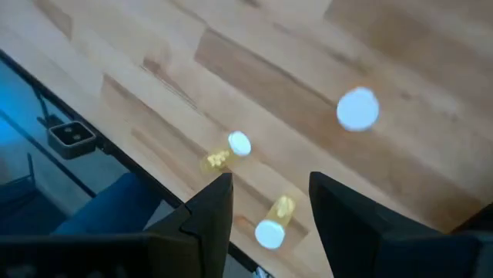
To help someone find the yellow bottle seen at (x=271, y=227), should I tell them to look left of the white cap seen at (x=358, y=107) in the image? Yes.
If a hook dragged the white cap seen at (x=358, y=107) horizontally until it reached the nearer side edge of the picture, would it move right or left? Right.
